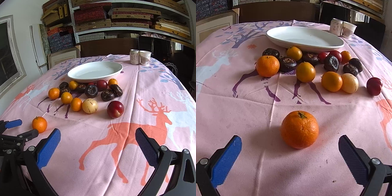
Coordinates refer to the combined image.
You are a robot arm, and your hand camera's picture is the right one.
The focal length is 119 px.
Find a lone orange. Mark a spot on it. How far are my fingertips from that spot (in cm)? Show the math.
Where the fingertips would meet: at (289, 134), depth ≈ 13.1 cm
Lone orange: at (299, 129), depth ≈ 12.1 cm
Forward = object depth - fingertip depth = 12.1 - 13.1 = -1.0 cm
Right of the fingertips ≈ 1.1 cm
Down from the fingertips ≈ -0.8 cm
Total distance = sqrt(forward^2 + right^2 + down^2) = sqrt((-1.0)^2 + 1.1^2 + (-0.8)^2) = 1.7 cm
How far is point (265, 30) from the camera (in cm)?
46.8
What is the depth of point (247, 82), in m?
0.219
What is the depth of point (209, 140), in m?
0.133
